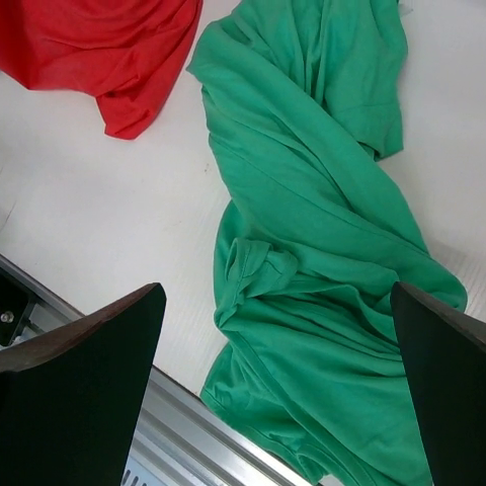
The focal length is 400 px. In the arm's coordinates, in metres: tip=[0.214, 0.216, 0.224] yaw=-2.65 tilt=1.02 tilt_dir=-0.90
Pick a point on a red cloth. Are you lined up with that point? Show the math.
Red cloth: at (119, 51)
Spot straight below the gripper: (339, 293)
Error right in the image ≈ -0.226 m
Error up in the image ≈ 0.255 m
Image right, in the arm's axes = (cos(yaw), sin(yaw)) = (cos(-2.65), sin(-2.65)) = (-0.882, -0.472)
Image up, in the arm's axes = (-sin(yaw), cos(yaw)) = (0.472, -0.882)
Move = error right * image right + error up * image up = -0.226 * (-0.882, -0.472) + 0.255 * (0.472, -0.882) = (0.320, -0.118) m
Target = tip + move = (0.214, 0.216) + (0.320, -0.118) = (0.534, 0.098) m
Distance to move = sqrt(0.320^2 + (-0.118)^2) = 0.341 m
Lined up (within 0.02 m)? 0.341 >= 0.02, so no
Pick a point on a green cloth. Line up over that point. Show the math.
Green cloth: at (320, 235)
Spot straight below the gripper: (339, 293)
Error right in the image ≈ -0.013 m
Error up in the image ≈ 0.047 m
Image right, in the arm's axes = (cos(yaw), sin(yaw)) = (cos(-2.65), sin(-2.65)) = (-0.882, -0.472)
Image up, in the arm's axes = (-sin(yaw), cos(yaw)) = (0.472, -0.882)
Move = error right * image right + error up * image up = -0.013 * (-0.882, -0.472) + 0.047 * (0.472, -0.882) = (0.034, -0.035) m
Target = tip + move = (0.214, 0.216) + (0.034, -0.035) = (0.248, 0.181) m
Distance to move = sqrt(0.034^2 + (-0.035)^2) = 0.049 m
Lined up before the move (within 0.02 m)? 0.049 >= 0.02, so no
